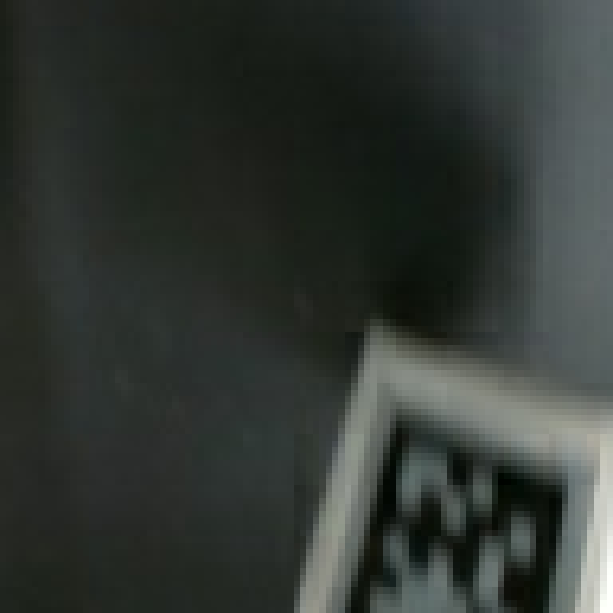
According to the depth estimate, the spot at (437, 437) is 12.3 centimetres from the camera.
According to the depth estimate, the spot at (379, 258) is 12.6 centimetres from the camera.
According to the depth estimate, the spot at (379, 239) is 12.5 centimetres from the camera.
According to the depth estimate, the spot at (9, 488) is 14.1 centimetres from the camera.
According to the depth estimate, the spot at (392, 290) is 12.8 centimetres from the camera.
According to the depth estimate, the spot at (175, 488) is 14.2 centimetres from the camera.
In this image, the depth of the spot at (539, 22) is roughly 11.3 centimetres.
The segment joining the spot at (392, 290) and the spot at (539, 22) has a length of 2.7 centimetres.
